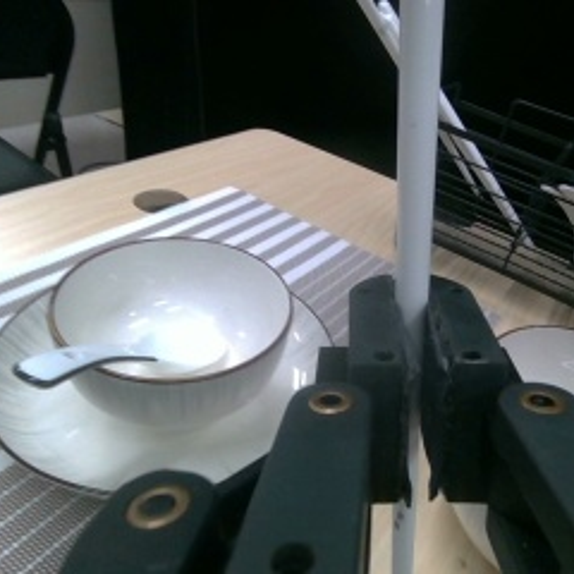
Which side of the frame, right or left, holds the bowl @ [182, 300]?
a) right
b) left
b)
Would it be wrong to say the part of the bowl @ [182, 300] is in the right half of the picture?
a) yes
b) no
a)
